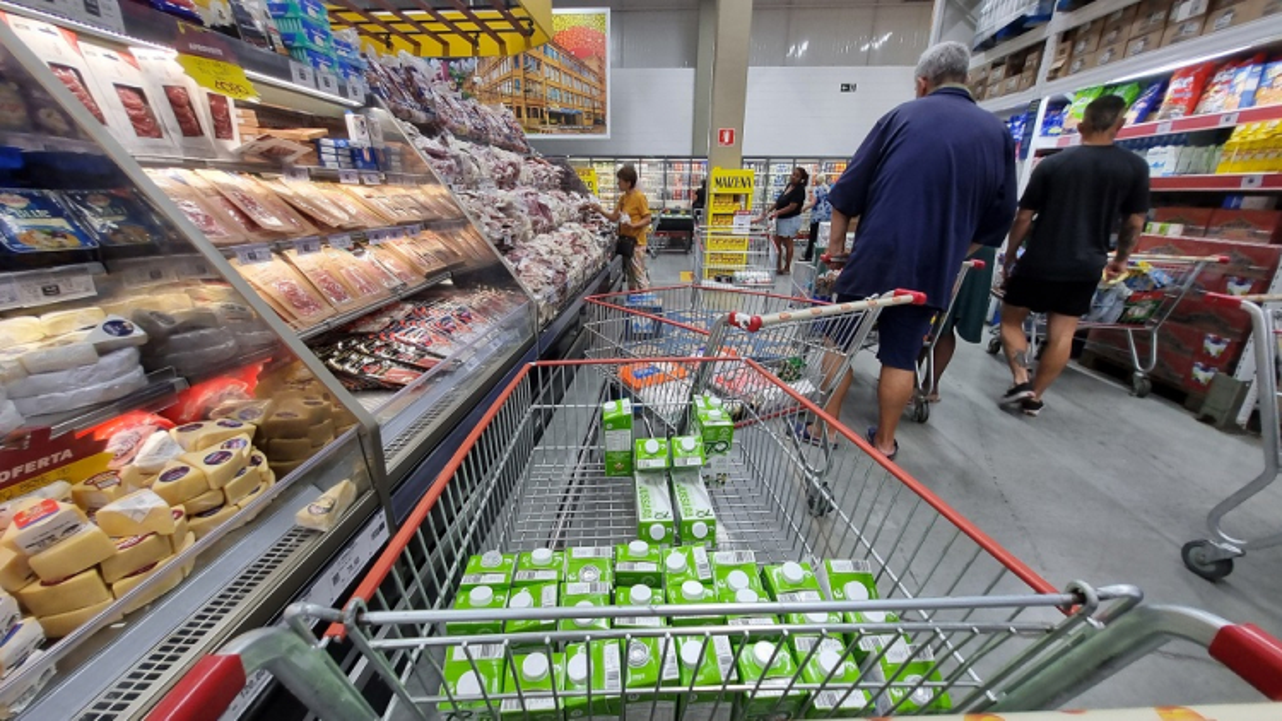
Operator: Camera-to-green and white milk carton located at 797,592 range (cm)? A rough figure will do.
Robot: 75 cm.
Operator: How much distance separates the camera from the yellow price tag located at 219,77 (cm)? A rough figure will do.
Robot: 106 cm.
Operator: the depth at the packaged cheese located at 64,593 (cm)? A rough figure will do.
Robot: 66 cm.
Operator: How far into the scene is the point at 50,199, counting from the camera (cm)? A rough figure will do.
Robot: 86 cm.
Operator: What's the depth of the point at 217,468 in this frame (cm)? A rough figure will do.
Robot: 81 cm.
